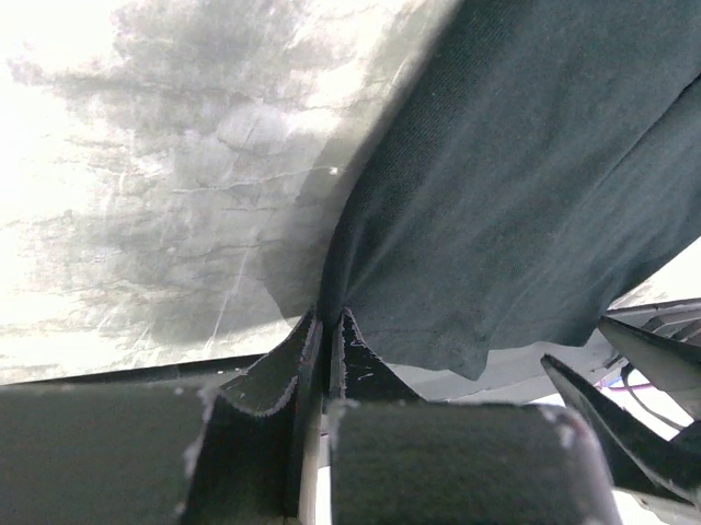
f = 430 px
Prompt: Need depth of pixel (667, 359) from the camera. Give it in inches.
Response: 9.6in

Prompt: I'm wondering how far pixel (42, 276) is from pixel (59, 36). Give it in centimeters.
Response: 5.6cm

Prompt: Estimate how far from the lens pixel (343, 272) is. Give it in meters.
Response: 0.135m

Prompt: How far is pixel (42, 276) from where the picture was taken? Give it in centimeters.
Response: 10.0cm

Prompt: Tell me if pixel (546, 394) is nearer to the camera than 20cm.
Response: No

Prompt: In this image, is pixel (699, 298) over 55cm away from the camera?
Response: No

